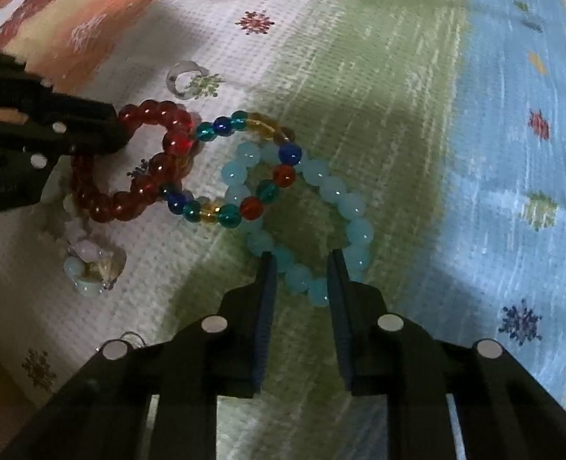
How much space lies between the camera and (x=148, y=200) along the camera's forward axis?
0.138 metres

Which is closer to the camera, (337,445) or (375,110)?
(337,445)

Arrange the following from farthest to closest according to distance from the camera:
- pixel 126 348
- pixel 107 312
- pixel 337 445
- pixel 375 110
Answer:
pixel 375 110
pixel 107 312
pixel 337 445
pixel 126 348

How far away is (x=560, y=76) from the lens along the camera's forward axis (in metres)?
0.156

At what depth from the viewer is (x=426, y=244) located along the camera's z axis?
0.129 metres

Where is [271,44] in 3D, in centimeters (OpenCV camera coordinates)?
(-0.8, -10.8, 17.0)

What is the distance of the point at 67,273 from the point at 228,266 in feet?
0.259

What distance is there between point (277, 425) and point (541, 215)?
0.156 m

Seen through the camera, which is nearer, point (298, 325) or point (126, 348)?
point (126, 348)

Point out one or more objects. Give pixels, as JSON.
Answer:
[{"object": "red bracelet", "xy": [156, 170]}, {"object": "pale blue bead bracelet", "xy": [335, 191]}, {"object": "multicoloured bead bracelet", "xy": [240, 170]}]

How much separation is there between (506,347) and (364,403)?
0.066m

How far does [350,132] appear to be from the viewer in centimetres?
14.9

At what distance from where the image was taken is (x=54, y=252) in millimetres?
134

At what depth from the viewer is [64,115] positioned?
12.1 centimetres

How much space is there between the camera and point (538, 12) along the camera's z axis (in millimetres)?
183

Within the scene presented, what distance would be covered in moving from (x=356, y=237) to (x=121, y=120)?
0.131 meters

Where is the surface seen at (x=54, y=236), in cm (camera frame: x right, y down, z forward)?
(-11.7, 0.7, 13.6)

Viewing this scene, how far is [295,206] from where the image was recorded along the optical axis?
138 millimetres
